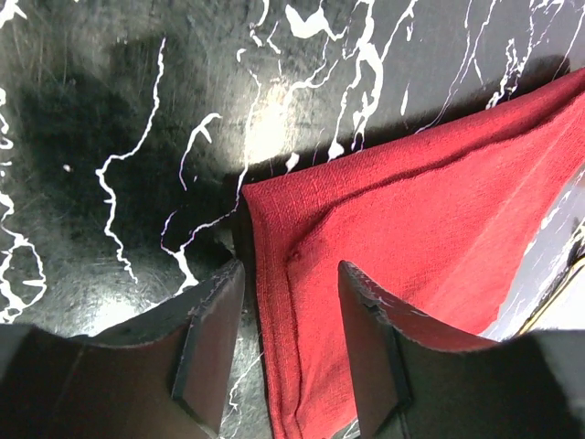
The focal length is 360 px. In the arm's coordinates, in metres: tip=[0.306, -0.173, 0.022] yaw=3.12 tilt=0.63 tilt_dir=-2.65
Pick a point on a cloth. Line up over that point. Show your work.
Cloth: at (435, 210)
Spot straight below the gripper: (283, 263)
Error right in the image ≈ 0.097 m
Error up in the image ≈ -0.003 m
Image right, in the arm's axes = (cos(yaw), sin(yaw)) = (cos(3.12), sin(3.12)) = (-1.000, 0.022)
Image up, in the arm's axes = (-sin(yaw), cos(yaw)) = (-0.022, -1.000)
Move = error right * image right + error up * image up = 0.097 * (-1.000, 0.022) + (-0.003) * (-0.022, -1.000) = (-0.097, 0.005) m
Goal = tip + move = (0.306, -0.173) + (-0.097, 0.005) = (0.209, -0.168) m
Length of the move = sqrt((-0.097)^2 + 0.005^2) = 0.097 m
Lined up before the move (within 0.02 m)? 0.097 >= 0.02, so no
